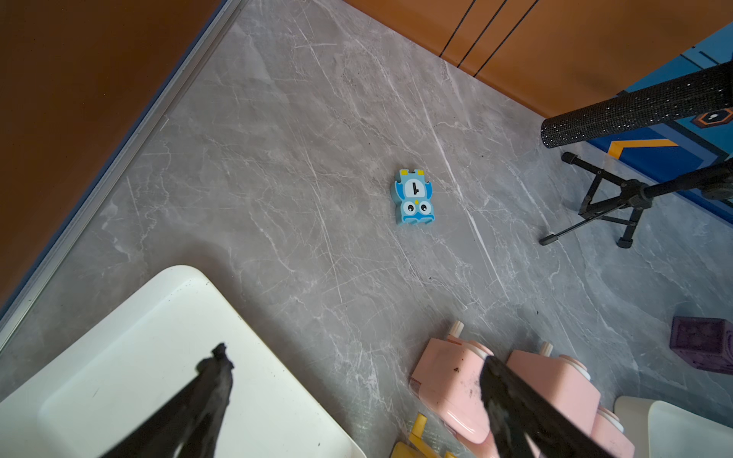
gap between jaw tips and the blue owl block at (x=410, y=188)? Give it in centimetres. Around 27.4 cm to the blue owl block at (x=410, y=188).
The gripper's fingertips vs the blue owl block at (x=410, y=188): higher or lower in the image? In the image, the gripper's fingertips appear lower than the blue owl block at (x=410, y=188).
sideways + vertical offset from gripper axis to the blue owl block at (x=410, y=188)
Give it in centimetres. In gripper coordinates, pointing the fingers straight at the blue owl block at (x=410, y=188) calls for a shift of 6.9 cm to the right and 2.5 cm down.
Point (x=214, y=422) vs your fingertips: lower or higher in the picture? In the picture, point (x=214, y=422) appears lower than the fingertips.
